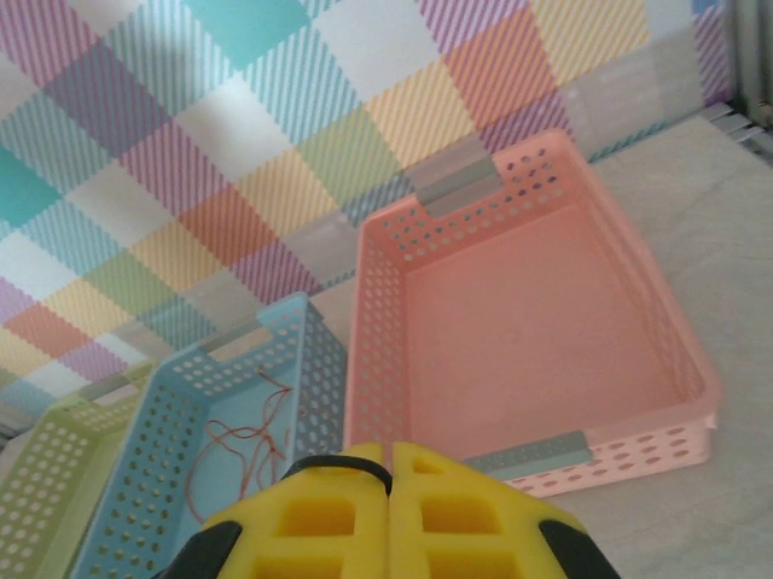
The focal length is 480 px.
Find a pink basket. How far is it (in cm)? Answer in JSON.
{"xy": [524, 344], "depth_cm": 38.6}
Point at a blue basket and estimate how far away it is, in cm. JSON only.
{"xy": [143, 524], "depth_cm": 43.1}
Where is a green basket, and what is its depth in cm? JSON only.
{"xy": [52, 487], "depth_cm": 56.8}
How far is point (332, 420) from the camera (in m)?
0.402
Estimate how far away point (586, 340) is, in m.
0.358
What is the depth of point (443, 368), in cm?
41.4
